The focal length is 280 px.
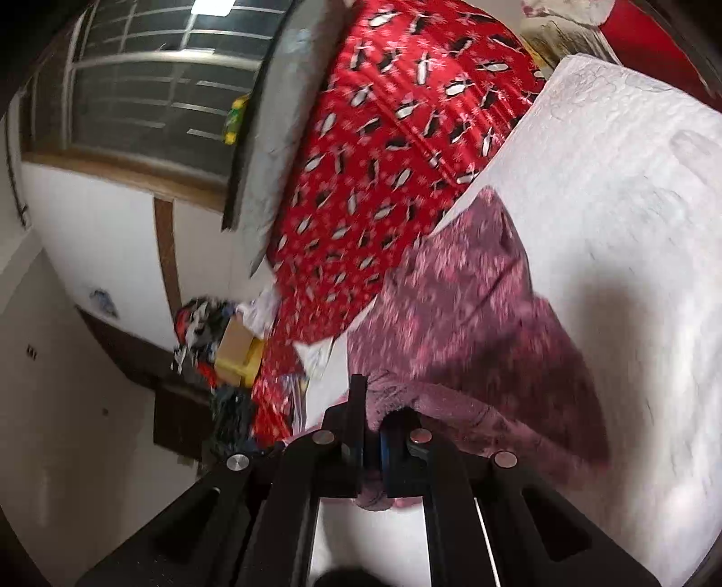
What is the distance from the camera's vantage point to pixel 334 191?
0.507m

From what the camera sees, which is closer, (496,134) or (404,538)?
(404,538)

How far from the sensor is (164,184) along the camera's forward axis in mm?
744

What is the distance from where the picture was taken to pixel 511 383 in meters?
0.210

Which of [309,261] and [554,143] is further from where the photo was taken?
[309,261]

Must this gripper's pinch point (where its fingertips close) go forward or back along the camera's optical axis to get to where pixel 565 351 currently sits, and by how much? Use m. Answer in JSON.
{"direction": "forward", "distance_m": 0.043}

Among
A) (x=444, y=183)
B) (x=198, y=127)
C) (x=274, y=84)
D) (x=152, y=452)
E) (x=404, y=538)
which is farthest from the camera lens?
(x=152, y=452)

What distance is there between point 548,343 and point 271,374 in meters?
1.175

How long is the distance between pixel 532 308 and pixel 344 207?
42.5 centimetres

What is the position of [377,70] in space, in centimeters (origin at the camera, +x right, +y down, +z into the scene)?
(1.8, -37.8, 31.9)

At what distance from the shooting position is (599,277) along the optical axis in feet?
0.524

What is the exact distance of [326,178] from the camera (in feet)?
1.600

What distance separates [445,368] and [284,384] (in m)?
1.008

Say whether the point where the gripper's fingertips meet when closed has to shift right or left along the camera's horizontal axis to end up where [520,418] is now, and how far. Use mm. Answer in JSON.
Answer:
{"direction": "right", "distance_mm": 125}

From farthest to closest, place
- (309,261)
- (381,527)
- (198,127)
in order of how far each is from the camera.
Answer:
1. (198,127)
2. (309,261)
3. (381,527)

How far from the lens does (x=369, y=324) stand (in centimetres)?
54.5

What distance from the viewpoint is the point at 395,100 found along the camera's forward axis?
1.171 ft

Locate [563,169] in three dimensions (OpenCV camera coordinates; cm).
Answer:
(21.0, -14.8, 21.2)

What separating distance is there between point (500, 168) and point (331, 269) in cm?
45.4

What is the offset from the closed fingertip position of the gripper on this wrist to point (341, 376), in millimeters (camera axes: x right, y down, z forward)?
(-64, 135, 554)

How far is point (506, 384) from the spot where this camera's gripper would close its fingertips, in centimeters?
15.3

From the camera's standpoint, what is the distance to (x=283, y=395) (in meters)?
1.154

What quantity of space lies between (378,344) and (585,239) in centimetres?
36.9

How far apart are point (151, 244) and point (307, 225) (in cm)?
92.0

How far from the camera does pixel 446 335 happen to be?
320mm

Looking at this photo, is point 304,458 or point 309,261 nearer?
point 304,458

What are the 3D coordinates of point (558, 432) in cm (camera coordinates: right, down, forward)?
(14.0, 9.0, 15.1)
